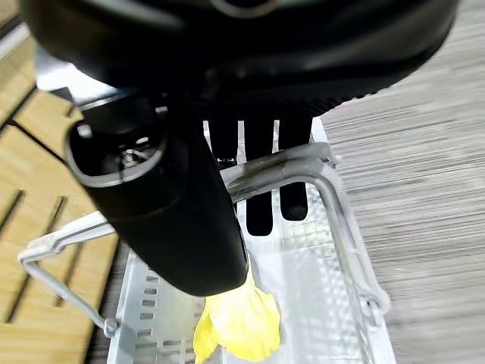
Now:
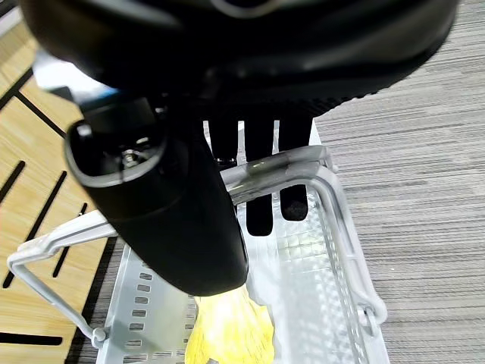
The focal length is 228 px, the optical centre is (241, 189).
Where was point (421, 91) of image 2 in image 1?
[411, 89]
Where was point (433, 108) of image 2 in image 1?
[426, 105]
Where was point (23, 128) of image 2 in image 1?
[21, 156]
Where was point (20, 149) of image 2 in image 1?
[18, 178]
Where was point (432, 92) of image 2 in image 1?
[422, 90]
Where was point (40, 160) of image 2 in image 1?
[40, 188]
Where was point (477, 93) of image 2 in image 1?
[466, 88]
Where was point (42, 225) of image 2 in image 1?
hidden
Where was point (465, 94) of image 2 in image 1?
[454, 90]
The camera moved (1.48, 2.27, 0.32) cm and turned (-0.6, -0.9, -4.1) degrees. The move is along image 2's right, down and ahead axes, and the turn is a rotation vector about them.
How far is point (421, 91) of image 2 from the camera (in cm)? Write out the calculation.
In image 1: (411, 89)
Lens distortion: small
Without the rotation = (411, 89) rotated by (0.6, 0.9, 4.1) degrees = (424, 98)
Shift in y = 98 − 91 = 7 px, too small to triangulate
Estimated depth ≈ 81.3 cm
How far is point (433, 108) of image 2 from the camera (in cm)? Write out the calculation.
In image 1: (426, 105)
Lens distortion: small
Without the rotation = (426, 105) rotated by (0.6, 0.9, 4.1) degrees = (438, 115)
Shift in y = 115 − 108 = 7 px, too small to triangulate
Estimated depth ≈ 76.2 cm
